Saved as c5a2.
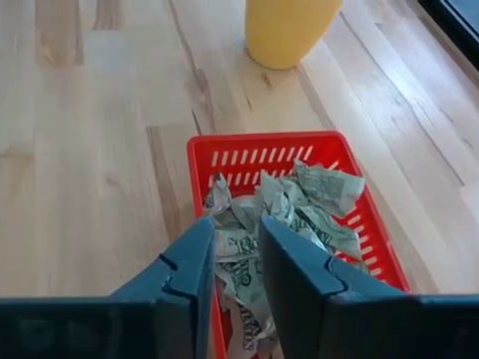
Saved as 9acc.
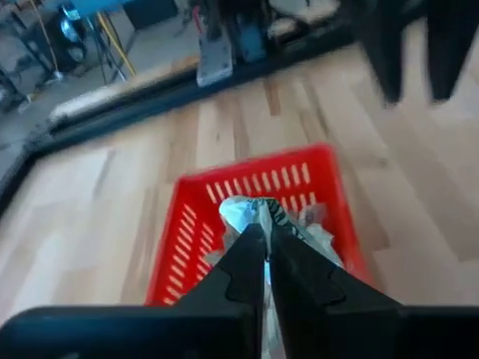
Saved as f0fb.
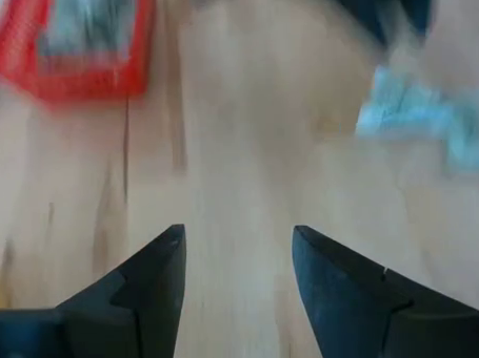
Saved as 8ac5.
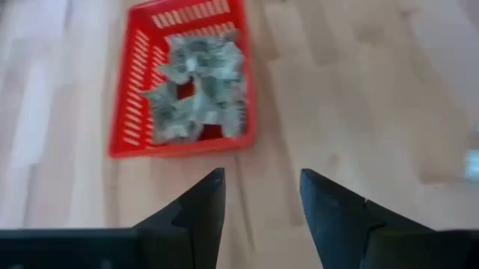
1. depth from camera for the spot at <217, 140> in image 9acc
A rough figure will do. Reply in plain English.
Judging by eye, the spot at <217, 140> in image 9acc is 35 centimeters from the camera.
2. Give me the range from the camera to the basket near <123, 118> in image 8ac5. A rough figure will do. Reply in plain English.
The range from the camera to the basket near <123, 118> in image 8ac5 is 20 centimeters.
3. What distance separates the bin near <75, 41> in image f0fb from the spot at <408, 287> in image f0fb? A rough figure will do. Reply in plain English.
As the crow flies, the bin near <75, 41> in image f0fb to the spot at <408, 287> in image f0fb is 26 centimeters.
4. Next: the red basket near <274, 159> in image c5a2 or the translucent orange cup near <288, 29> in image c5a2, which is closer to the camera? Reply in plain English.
For the red basket near <274, 159> in image c5a2 versus the translucent orange cup near <288, 29> in image c5a2, closer to the camera is the red basket.
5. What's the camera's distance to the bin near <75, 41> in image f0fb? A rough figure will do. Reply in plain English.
The estimated depth of the bin near <75, 41> in image f0fb from the camera is 24 centimeters.
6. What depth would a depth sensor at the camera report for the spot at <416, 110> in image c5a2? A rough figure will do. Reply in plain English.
The camera is separated from the spot at <416, 110> in image c5a2 by 36 centimeters.
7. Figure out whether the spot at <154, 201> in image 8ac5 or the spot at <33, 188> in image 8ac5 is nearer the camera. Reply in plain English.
Of the spot at <33, 188> in image 8ac5 and the spot at <154, 201> in image 8ac5, the shallower in depth is the spot at <154, 201> in image 8ac5.
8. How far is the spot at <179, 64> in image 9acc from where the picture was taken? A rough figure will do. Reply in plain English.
Judging by eye, the spot at <179, 64> in image 9acc is 53 centimeters from the camera.
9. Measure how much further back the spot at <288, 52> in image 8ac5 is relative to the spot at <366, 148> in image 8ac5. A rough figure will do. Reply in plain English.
The front-to-back separation from the spot at <366, 148> in image 8ac5 back to the spot at <288, 52> in image 8ac5 is 5 centimeters.
